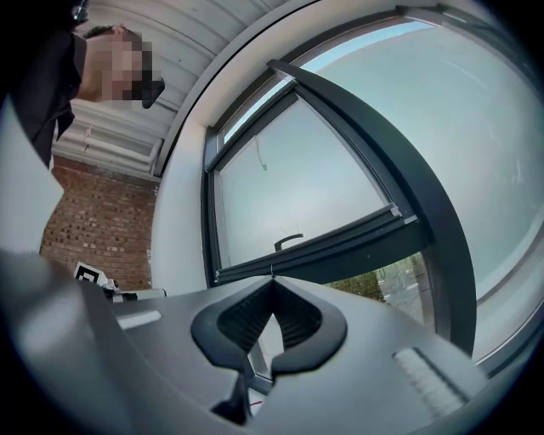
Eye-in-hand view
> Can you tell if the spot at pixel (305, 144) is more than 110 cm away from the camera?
No.
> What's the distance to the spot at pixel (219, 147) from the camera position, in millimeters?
1075 mm.
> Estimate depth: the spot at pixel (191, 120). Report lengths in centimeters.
100.1 cm.
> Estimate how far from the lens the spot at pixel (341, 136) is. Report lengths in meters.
0.361 m.
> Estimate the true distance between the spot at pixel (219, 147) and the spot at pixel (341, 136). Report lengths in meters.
1.090 m.
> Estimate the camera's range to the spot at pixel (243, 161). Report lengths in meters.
0.749 m.
